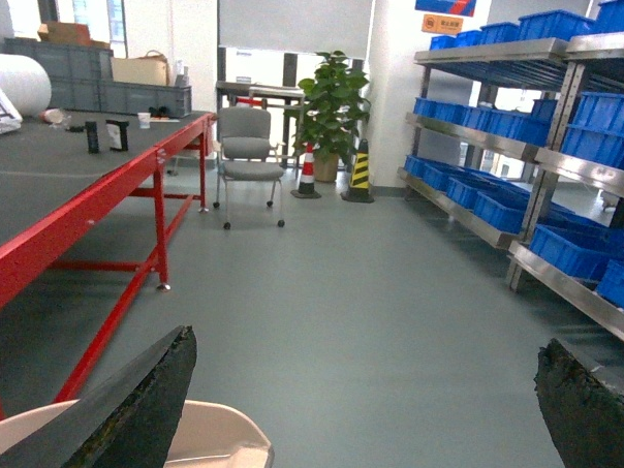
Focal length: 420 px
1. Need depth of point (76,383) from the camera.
1.4 metres
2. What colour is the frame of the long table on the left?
Red
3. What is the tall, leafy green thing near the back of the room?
A potted plant
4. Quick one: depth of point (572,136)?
2.1 metres
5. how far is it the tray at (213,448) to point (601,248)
2.8 metres
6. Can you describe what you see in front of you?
I see a workshop-like room with a grey floor, a long red-framed table on the left, metal shelves of blue bins on the right, and a chair, a plant and two traffic cones at the back.
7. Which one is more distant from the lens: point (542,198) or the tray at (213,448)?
point (542,198)
